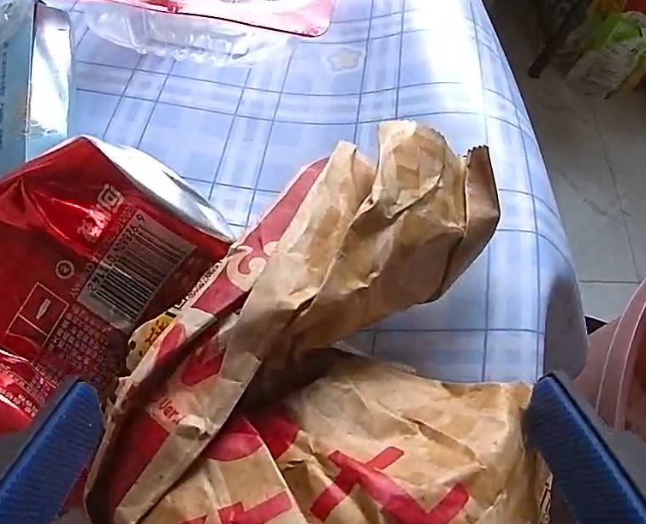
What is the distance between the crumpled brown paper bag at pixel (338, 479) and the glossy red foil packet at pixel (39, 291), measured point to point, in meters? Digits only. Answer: 0.098
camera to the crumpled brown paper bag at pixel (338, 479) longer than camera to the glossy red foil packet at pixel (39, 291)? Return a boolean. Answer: false
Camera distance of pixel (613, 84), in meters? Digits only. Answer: 1.266
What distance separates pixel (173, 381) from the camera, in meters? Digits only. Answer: 0.098
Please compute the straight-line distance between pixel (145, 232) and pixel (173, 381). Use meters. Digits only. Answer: 0.050
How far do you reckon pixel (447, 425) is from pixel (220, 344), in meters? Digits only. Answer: 0.049
